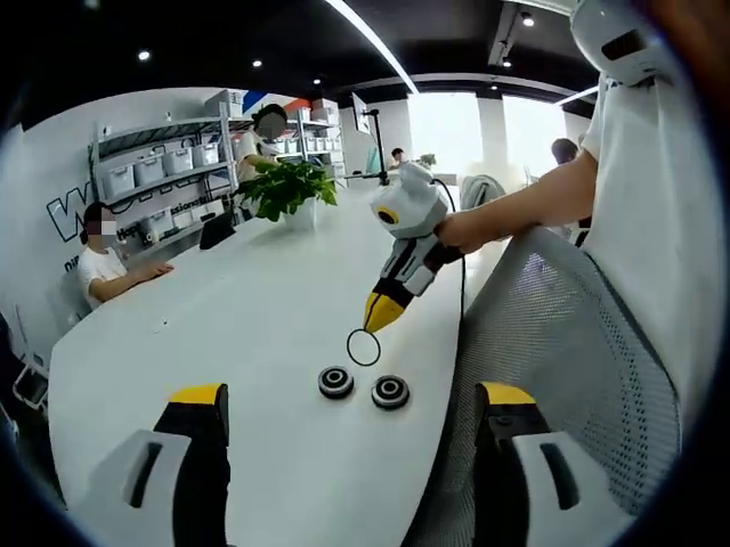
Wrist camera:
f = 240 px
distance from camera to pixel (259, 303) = 482 mm
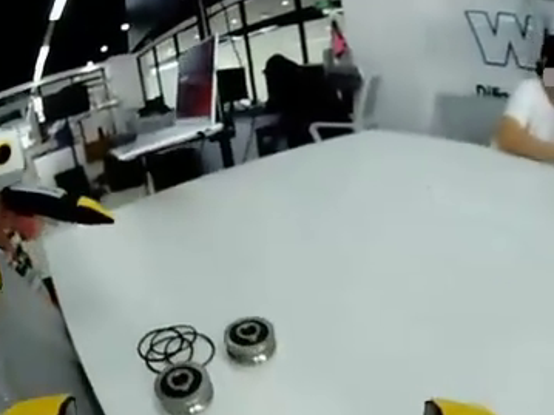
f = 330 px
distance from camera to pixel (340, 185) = 564 mm
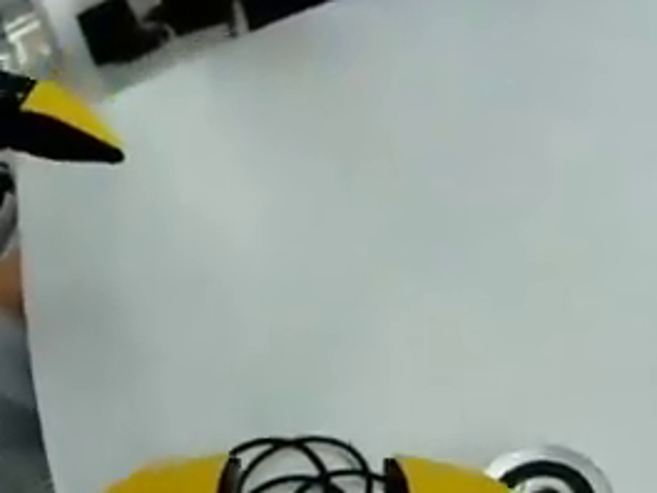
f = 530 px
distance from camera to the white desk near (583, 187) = 229 mm
